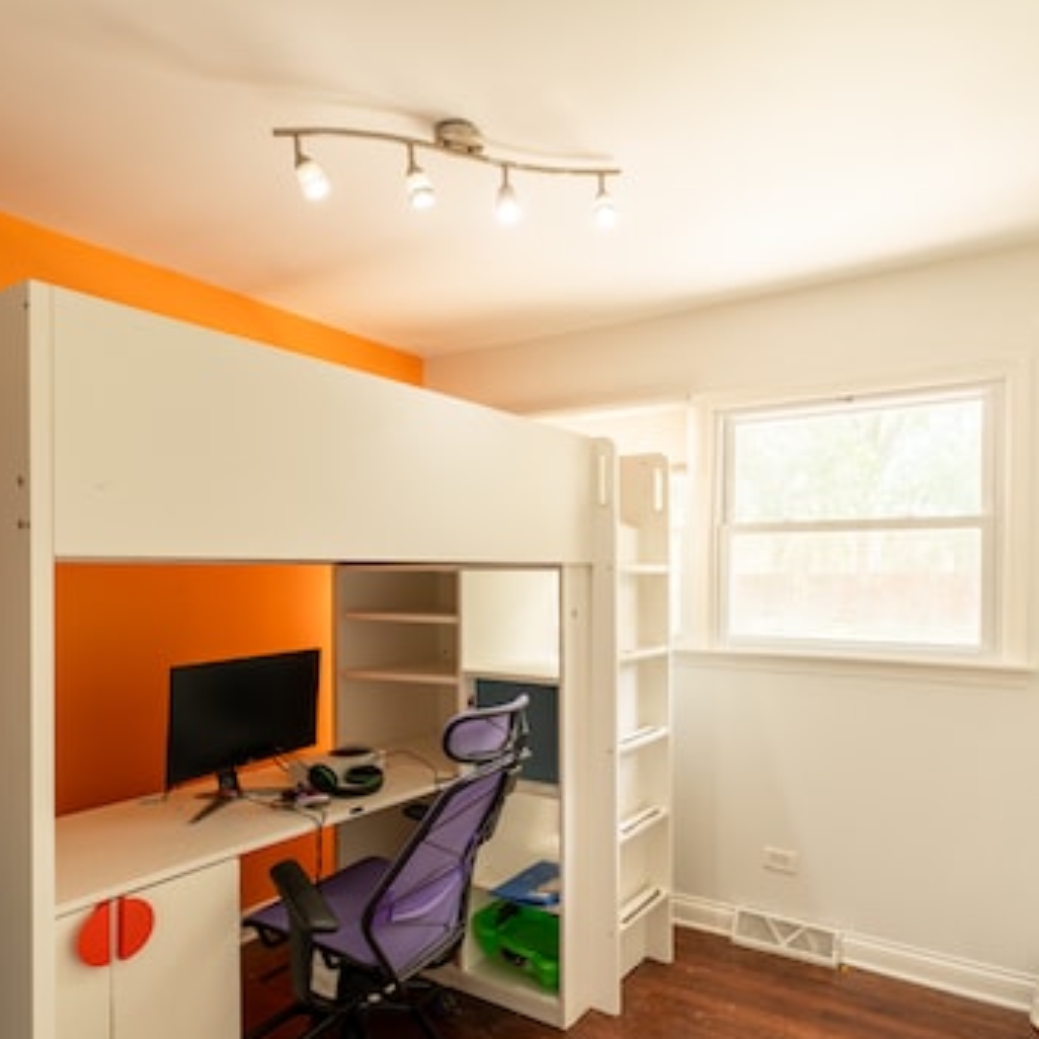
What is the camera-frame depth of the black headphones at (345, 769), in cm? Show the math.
Opposite edges: (304, 777), (385, 773)
Real size parallel to the image plane ≈ 26.5 cm
Size in the image = √((385 − 304)² + (777 − 773)²) = 81 px
Focal length ≈ 730 px
Depth = focal length × real size ÷ size in the image = 730 × 26.5 ÷ 81 = 238.8 cm
